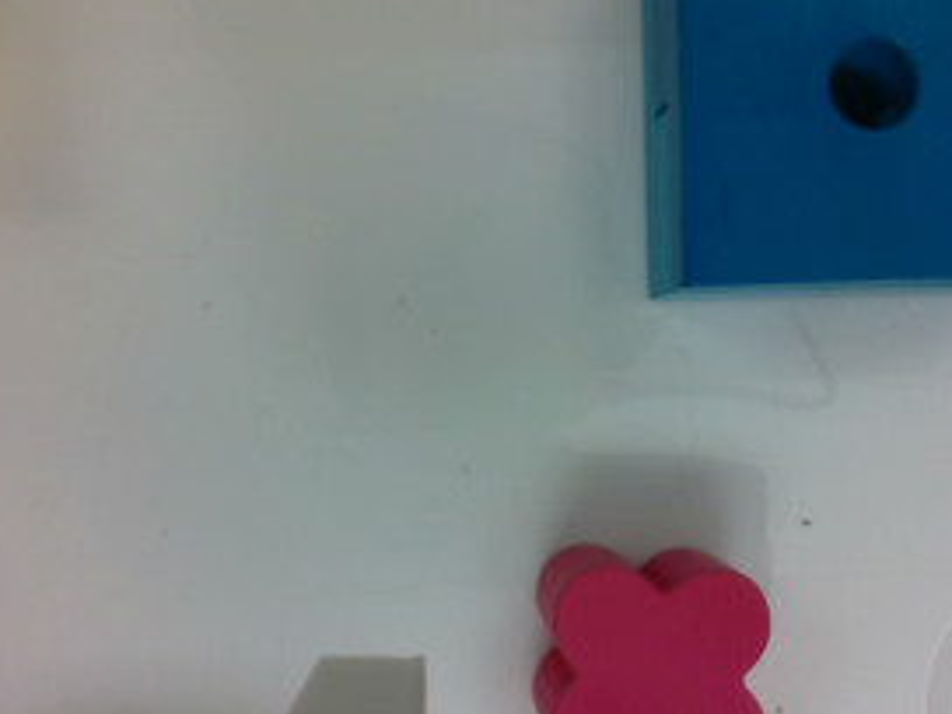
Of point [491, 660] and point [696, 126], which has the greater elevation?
point [696, 126]

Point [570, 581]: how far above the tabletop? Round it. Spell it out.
two centimetres

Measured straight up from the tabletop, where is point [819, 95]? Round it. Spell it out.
three centimetres

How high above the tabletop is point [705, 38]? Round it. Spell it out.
three centimetres

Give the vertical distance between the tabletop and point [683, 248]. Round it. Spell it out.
three centimetres

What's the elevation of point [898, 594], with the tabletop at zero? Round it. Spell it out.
zero centimetres

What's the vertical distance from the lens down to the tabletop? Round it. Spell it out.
twenty-two centimetres

